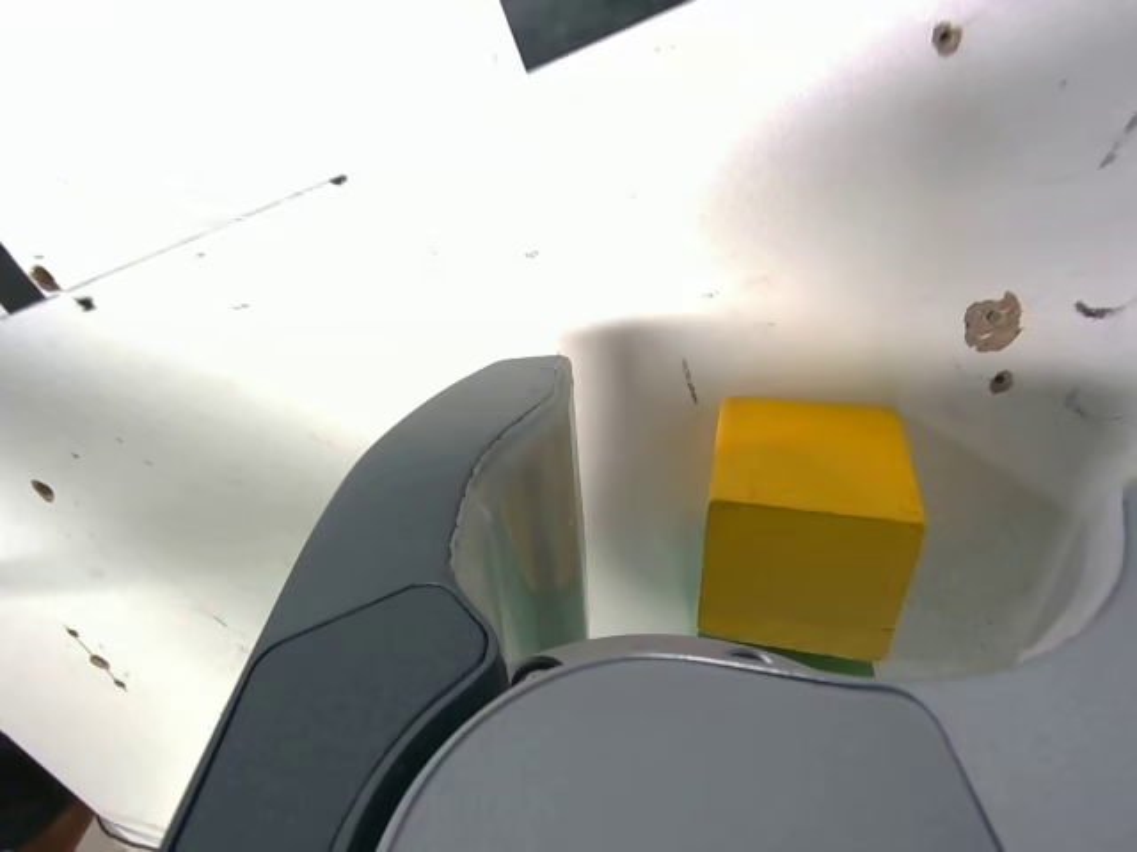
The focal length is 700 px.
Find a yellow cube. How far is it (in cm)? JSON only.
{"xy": [814, 513], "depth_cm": 12.5}
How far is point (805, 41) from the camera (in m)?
0.123
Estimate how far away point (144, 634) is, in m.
0.310
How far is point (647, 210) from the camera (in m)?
0.147
